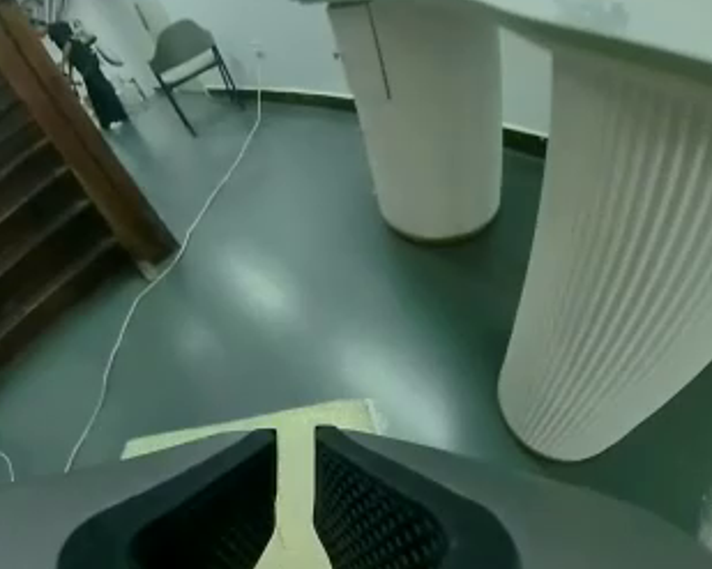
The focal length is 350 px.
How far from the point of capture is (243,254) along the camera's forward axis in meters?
1.267

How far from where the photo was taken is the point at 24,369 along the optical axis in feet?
3.567

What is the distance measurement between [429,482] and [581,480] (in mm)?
777

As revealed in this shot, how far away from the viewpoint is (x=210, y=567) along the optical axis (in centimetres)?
7.2

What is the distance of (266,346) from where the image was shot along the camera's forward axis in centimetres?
99.0

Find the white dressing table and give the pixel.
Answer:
(657,14)

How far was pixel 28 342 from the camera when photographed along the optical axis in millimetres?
1184

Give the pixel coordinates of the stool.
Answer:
(183, 436)

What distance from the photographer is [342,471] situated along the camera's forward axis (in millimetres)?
92

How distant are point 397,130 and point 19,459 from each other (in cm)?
164.0

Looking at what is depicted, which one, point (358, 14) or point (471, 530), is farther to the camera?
point (358, 14)

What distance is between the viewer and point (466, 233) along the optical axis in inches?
42.00

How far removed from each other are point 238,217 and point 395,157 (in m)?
0.804

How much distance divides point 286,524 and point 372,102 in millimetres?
859

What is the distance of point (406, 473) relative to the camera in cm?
8.1

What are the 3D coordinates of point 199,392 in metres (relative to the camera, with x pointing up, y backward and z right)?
(-0.322, -0.923, -0.442)

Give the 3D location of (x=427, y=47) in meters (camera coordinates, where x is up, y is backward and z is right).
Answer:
(0.494, -0.651, 0.168)

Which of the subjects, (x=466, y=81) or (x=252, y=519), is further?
(x=466, y=81)

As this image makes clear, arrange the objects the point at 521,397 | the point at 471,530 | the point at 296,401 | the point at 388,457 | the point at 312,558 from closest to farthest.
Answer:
the point at 471,530, the point at 388,457, the point at 312,558, the point at 521,397, the point at 296,401
